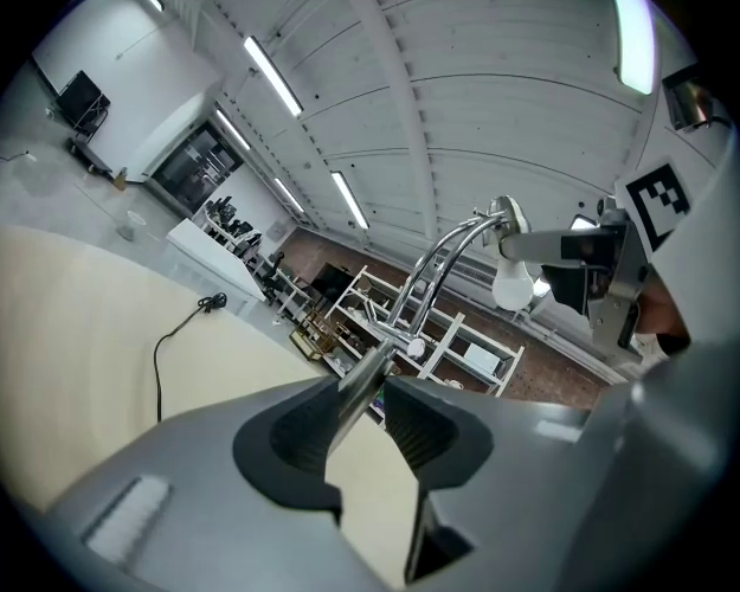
Question: Can you tell me whether the spot at (475,310) or the spot at (226,349) is closer to the camera?
Answer: The spot at (226,349).

Question: distance from the spot at (226,349) to the spot at (458,325) in m?
Answer: Approx. 2.76 m.

Question: Judging by depth only, is the spot at (272,145) nearer to the viewer than the spot at (458,325)?
Answer: No.

Question: Need depth of the spot at (452,334) from the camera. Answer in m.
Answer: Approx. 2.48 m.

Question: I need the actual distance from the spot at (272,145) to the spot at (475,310), not the on-screen one. Answer in m.
Answer: Approx. 5.75 m.

